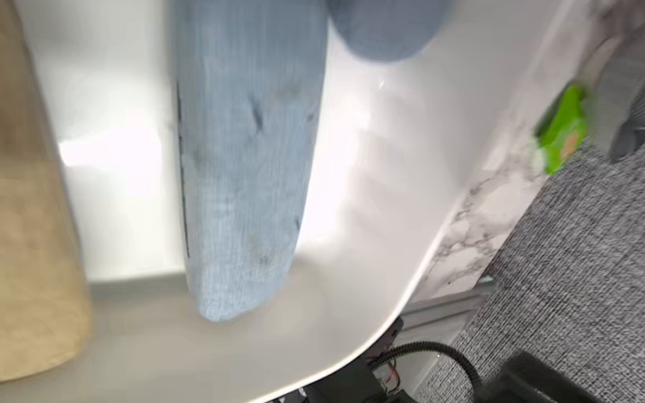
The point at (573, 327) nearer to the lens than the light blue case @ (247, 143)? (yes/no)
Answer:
no
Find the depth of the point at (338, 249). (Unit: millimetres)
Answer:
215 millimetres
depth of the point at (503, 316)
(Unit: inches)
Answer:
20 inches
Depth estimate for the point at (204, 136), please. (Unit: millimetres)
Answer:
136 millimetres
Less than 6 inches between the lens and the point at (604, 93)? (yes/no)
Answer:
no
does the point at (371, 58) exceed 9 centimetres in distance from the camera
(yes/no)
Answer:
yes
